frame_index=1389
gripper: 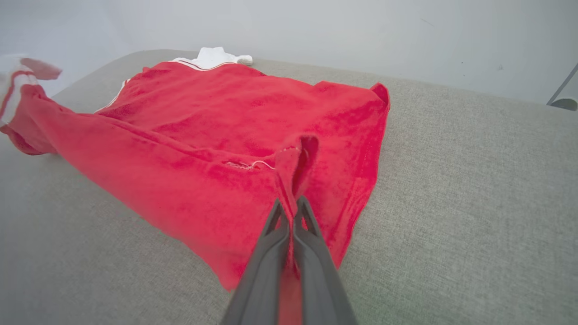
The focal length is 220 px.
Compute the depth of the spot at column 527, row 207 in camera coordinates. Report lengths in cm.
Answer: Roughly 16.0cm
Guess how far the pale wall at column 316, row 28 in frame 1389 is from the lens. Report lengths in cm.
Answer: Roughly 49.7cm
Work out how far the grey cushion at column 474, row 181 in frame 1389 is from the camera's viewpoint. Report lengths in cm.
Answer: Roughly 17.8cm
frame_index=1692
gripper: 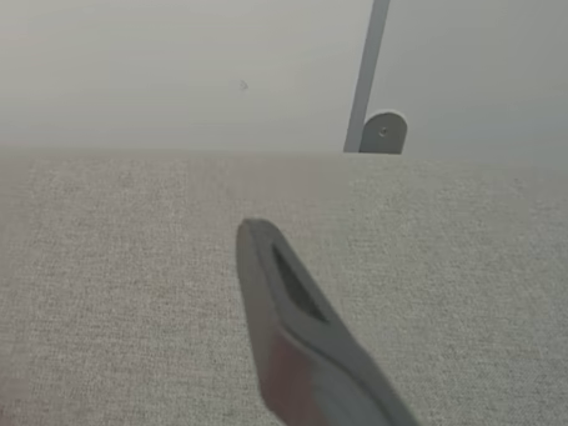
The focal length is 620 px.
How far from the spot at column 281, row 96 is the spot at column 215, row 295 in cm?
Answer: Roughly 34.7cm
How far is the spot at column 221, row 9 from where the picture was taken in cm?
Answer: Roughly 52.6cm
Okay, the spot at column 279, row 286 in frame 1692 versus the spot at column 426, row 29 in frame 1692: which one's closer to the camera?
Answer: The spot at column 279, row 286 in frame 1692
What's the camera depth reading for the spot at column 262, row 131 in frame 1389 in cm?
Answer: Roughly 22.6cm
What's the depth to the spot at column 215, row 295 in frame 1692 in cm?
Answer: Roughly 27.3cm
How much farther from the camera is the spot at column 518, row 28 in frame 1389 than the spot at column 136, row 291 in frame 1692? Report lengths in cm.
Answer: 7.5cm
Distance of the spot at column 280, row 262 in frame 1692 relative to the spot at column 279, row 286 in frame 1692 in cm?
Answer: Roughly 0.7cm
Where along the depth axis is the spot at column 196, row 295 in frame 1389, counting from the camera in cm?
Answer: Roughly 15.4cm
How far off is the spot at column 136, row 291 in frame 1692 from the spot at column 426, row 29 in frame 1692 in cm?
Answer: Roughly 46.3cm
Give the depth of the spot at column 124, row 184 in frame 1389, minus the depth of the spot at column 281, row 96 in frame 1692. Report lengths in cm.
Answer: -41.1cm
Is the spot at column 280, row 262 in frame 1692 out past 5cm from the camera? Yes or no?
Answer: Yes
